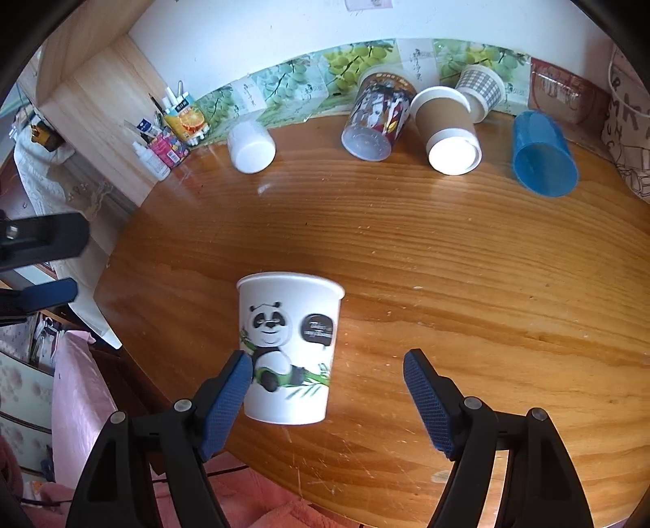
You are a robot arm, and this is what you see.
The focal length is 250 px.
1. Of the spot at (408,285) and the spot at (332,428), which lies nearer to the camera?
The closer one is the spot at (332,428).
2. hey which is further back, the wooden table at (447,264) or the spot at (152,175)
The farther one is the spot at (152,175).
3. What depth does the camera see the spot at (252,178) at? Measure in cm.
Somewhere near 31.1 centimeters.
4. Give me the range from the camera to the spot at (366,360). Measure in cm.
About 16.9 centimeters.
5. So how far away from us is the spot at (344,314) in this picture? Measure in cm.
18.9 centimeters.
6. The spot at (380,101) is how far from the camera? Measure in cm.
Roughly 20.2 centimeters from the viewpoint.
